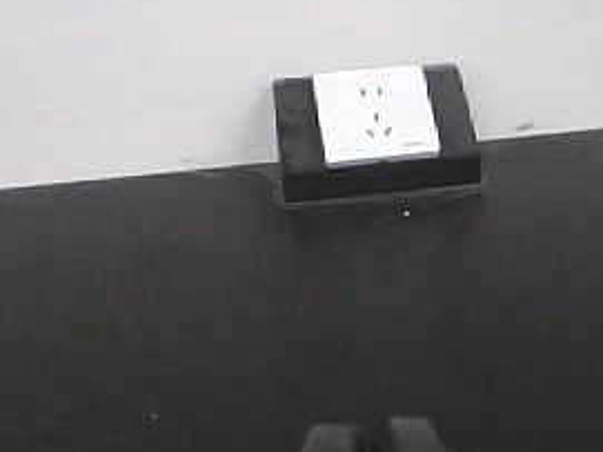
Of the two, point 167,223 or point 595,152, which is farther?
point 595,152

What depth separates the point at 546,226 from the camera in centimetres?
72.7

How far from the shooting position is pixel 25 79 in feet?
2.744

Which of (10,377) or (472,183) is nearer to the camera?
(10,377)

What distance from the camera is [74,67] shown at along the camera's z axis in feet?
2.739

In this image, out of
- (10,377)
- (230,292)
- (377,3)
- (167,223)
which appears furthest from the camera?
(377,3)

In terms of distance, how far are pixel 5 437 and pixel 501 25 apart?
0.493m

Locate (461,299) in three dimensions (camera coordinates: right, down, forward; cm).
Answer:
(9.5, 4.3, 64.5)

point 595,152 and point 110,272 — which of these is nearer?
point 110,272

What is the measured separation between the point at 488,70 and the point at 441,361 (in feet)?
1.141

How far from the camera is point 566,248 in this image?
27.41 inches

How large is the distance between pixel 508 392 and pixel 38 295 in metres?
0.308

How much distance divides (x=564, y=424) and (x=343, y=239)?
24.8cm

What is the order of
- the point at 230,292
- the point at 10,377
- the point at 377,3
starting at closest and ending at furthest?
the point at 10,377
the point at 230,292
the point at 377,3

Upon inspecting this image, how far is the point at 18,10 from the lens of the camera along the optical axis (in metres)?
0.814

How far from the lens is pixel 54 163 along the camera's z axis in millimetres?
865

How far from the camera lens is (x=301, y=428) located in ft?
1.778

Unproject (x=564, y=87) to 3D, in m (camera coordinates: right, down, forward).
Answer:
(0.211, -0.111, 0.873)

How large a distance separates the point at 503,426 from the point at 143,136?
0.435 metres

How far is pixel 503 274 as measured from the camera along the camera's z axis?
668 millimetres

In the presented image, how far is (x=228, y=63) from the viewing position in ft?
2.765

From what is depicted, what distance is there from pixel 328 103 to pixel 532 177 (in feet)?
0.530

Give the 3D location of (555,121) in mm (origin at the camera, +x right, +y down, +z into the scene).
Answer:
(207, -86, 885)
